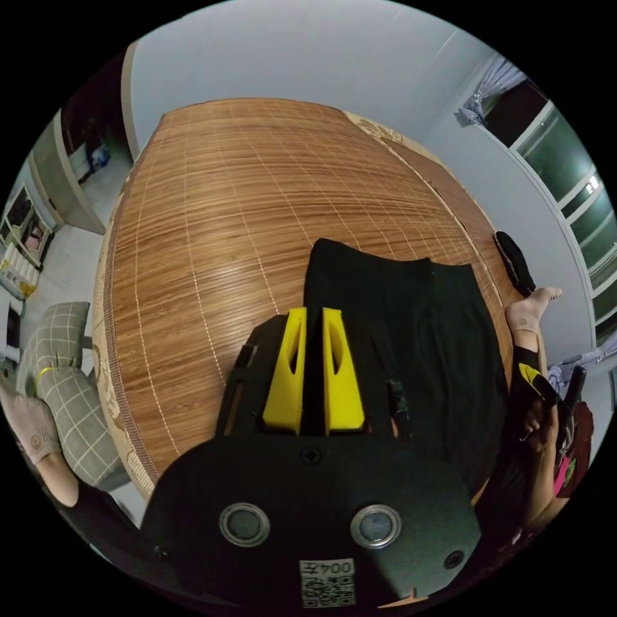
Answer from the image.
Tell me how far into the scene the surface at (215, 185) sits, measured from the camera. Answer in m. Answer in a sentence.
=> The surface at (215, 185) appears at a camera distance of 0.32 m.
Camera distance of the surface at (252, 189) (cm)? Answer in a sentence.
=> From where the picture was taken, the surface at (252, 189) is about 34 cm away.
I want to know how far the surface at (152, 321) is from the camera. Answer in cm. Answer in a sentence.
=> The z-distance from the camera to the surface at (152, 321) is 21 cm.
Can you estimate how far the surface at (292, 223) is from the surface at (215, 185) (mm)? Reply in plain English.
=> Straight-line distance, the surface at (215, 185) to the surface at (292, 223): 215 mm.
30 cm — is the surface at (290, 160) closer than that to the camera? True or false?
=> false
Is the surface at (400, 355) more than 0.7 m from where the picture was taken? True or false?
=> false
